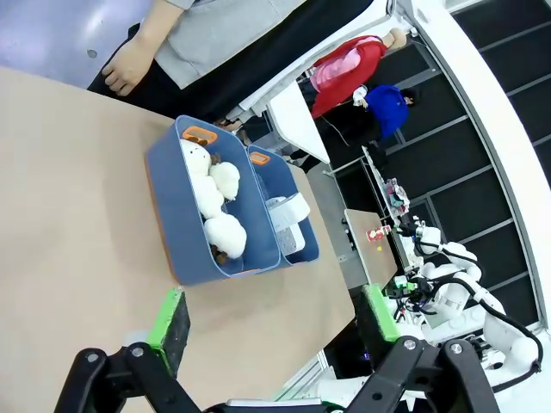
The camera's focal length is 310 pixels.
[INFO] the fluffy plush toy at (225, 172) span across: 0.049 metres
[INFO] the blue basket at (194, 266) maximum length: 0.306 metres
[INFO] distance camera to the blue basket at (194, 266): 0.439 metres
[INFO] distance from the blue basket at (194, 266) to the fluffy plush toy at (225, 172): 0.216 metres
